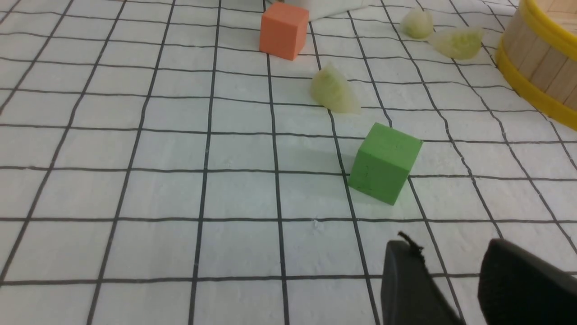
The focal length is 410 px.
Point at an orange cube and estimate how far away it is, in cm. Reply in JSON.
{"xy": [285, 17], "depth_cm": 36.8}
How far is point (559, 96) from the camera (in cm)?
36.5
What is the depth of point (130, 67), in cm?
34.4
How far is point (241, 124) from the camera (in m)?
0.31
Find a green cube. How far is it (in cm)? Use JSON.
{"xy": [389, 149], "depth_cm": 26.0}
